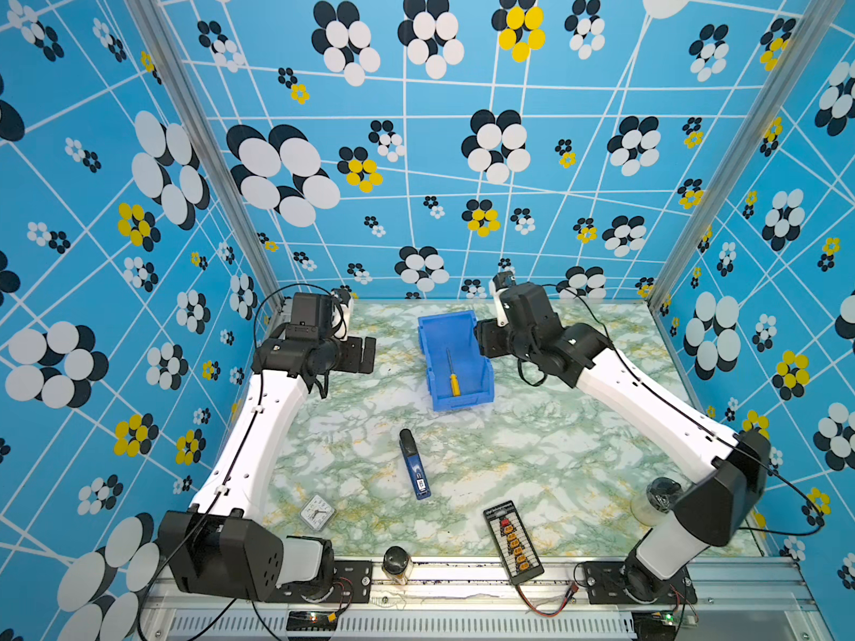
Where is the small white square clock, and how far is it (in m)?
(317, 512), 0.815 m
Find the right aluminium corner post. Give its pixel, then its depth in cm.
(821, 16), 68.7 cm
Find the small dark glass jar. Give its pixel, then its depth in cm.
(396, 562), 67.8 cm
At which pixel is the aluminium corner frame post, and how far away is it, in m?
(147, 14), 0.690 m
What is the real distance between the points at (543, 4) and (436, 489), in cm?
97.3
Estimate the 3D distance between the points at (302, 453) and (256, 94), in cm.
78.8
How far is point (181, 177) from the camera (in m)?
0.82
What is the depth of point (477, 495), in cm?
85.8
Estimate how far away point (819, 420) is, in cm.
71.8
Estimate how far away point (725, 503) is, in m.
0.42
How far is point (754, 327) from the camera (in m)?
0.86
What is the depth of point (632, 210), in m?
1.01
